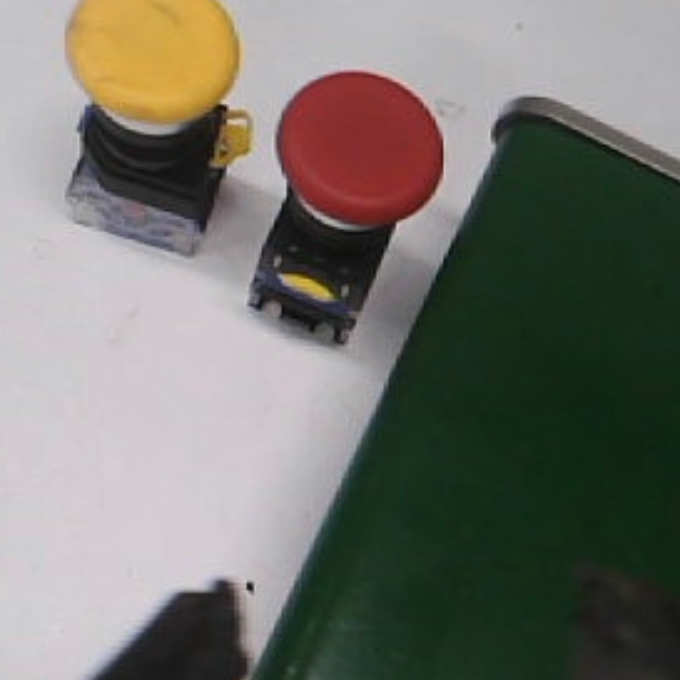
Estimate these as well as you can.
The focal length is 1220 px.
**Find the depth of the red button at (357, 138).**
about 10.8 in

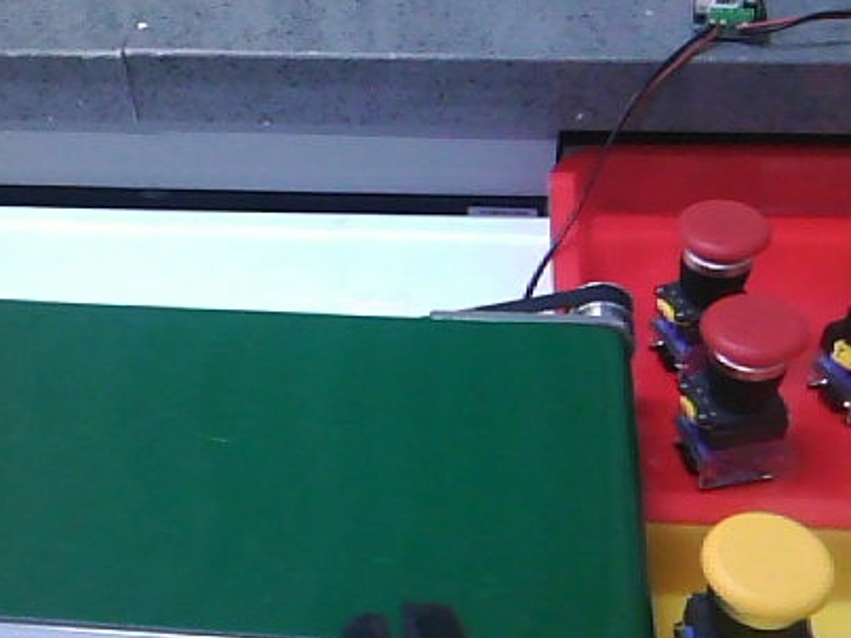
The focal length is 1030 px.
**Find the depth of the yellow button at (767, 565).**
about 12.0 in

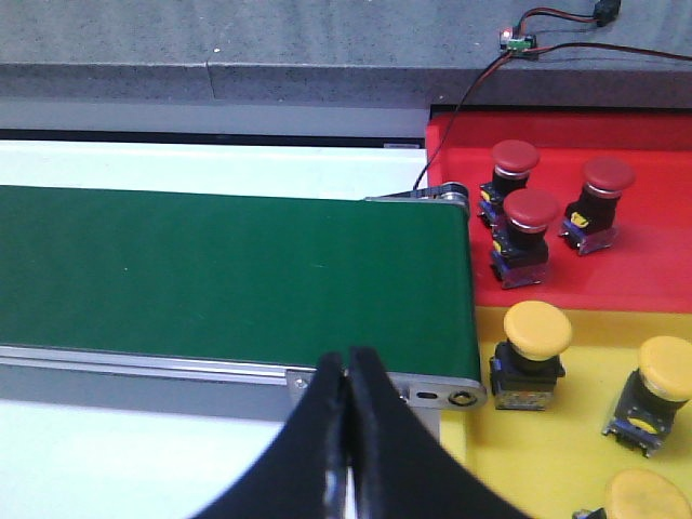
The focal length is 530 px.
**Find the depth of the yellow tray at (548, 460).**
about 12.9 in

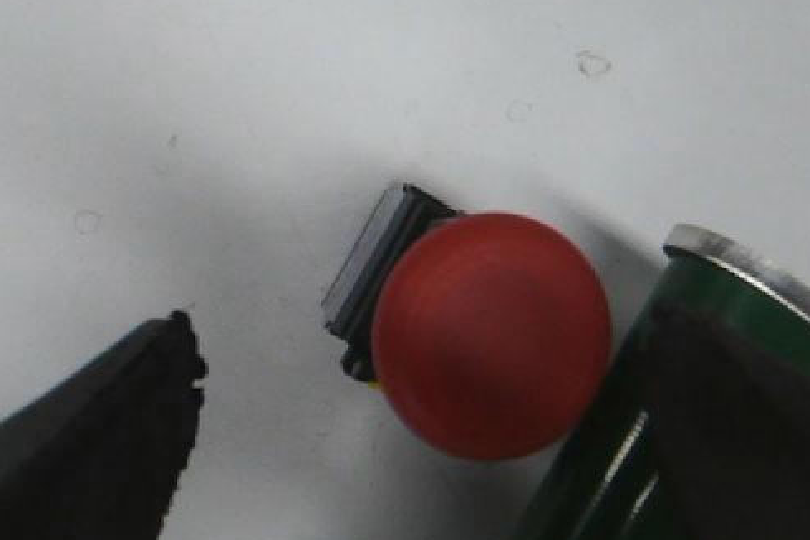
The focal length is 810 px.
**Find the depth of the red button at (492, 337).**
about 4.9 in

